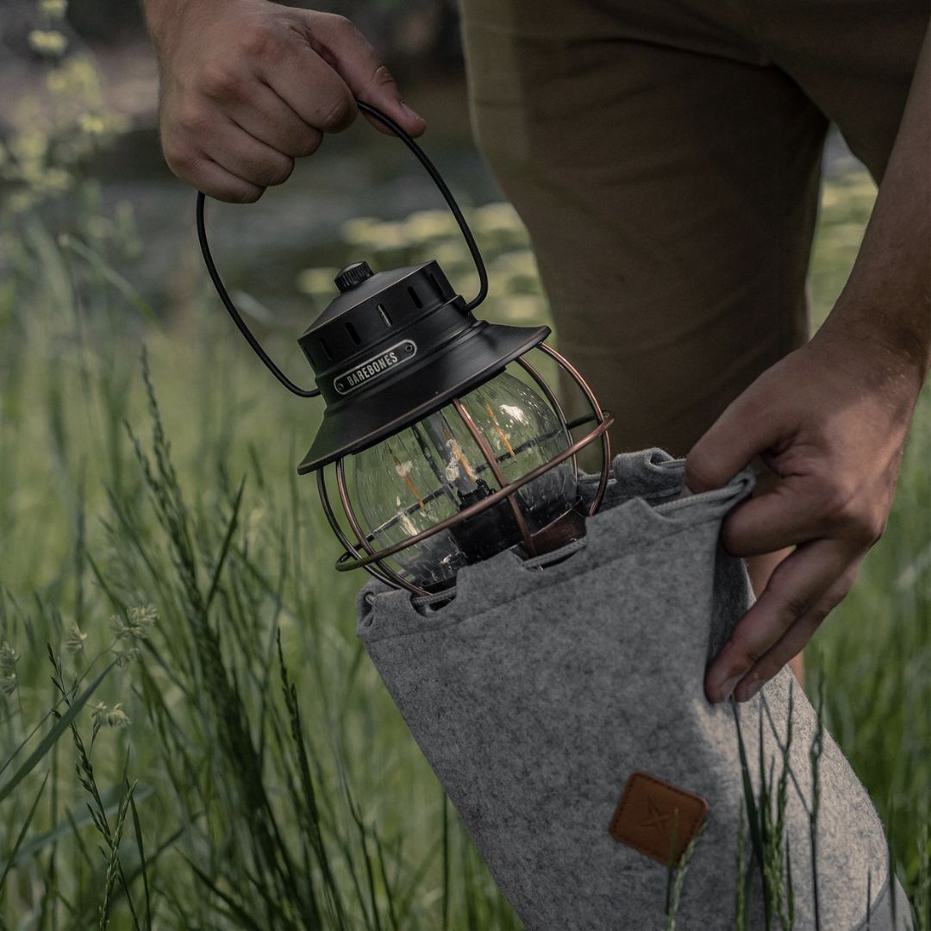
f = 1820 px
Question: quick q: the barebones logo plate under 40 cm from the cam? Answer yes or no.
Answer: no

Question: Q: distance between the glass globe at (x=462, y=479) and the barebones logo plate at (x=375, y=367)?
Answer: about 9.2 cm

Question: Hey, which is nearer the camera, the surface at (x=627, y=295) or the camping lantern at (x=434, y=421)?
Answer: the camping lantern at (x=434, y=421)

Question: Guess how far the surface at (x=228, y=697) is from the lens.
Answer: about 97.2 cm

Question: How far does the lantern handle at (x=440, y=186) lie from the point of view of this shot?
Answer: about 90.1 cm

